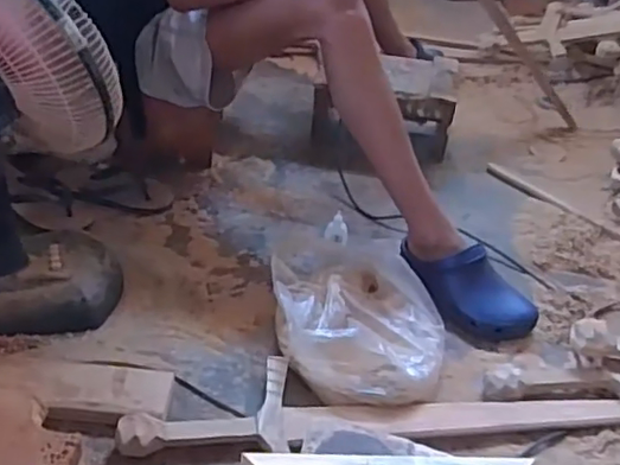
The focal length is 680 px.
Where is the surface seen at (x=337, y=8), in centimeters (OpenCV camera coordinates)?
(4.3, -35.7, 106.4)

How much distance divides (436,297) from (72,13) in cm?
71.7

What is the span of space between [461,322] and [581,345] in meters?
0.186

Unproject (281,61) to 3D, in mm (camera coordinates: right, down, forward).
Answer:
(-81, -481, 1873)

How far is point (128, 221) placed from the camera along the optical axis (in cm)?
127.4

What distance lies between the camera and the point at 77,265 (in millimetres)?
1088

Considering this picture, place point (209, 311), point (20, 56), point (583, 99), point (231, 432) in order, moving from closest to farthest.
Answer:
1. point (20, 56)
2. point (231, 432)
3. point (209, 311)
4. point (583, 99)

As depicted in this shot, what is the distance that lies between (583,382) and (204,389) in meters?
0.574

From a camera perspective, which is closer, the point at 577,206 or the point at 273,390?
the point at 273,390

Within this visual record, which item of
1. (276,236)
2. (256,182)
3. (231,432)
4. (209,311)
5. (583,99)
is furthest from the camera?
(583,99)

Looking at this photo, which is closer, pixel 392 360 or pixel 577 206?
pixel 392 360

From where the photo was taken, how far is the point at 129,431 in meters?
0.886

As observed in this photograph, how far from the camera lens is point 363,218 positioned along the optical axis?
133.5 cm

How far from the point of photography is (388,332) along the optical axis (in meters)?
1.062

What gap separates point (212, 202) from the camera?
4.457 ft

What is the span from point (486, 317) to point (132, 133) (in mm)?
768

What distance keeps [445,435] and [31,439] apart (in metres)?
0.542

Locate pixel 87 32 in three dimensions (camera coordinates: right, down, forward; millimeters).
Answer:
(-283, -253, 836)

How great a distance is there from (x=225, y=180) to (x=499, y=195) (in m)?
0.566

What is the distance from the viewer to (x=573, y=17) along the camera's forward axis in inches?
82.28

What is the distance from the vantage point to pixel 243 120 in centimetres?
166.2

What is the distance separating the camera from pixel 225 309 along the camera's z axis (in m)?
1.143

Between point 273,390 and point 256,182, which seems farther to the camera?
point 256,182
